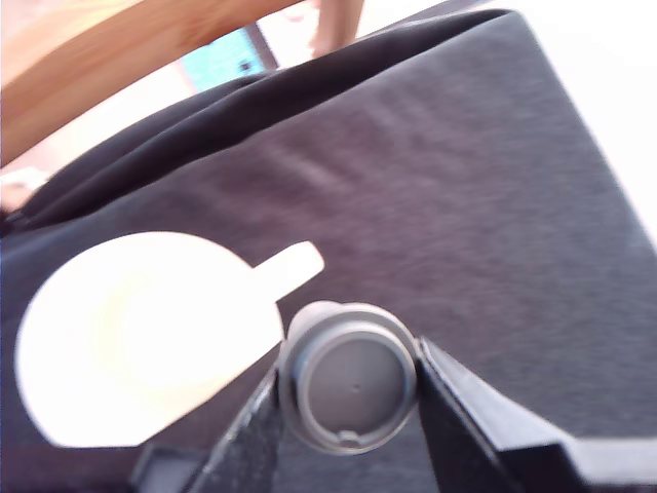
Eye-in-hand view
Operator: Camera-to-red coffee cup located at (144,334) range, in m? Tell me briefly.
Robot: Somewhere near 0.222 metres.
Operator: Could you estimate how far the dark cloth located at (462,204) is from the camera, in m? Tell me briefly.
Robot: Estimated at 0.260 metres.
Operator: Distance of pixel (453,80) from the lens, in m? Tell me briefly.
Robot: Looks like 0.262 metres.
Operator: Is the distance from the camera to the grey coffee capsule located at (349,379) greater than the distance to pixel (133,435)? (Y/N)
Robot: N
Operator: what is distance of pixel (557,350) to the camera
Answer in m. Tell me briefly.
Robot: The camera is 0.267 metres from pixel (557,350).
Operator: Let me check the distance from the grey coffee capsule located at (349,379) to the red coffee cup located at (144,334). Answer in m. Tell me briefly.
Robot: It comes to 0.144 metres.
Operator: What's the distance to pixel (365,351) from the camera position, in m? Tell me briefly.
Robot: Close to 0.112 metres.
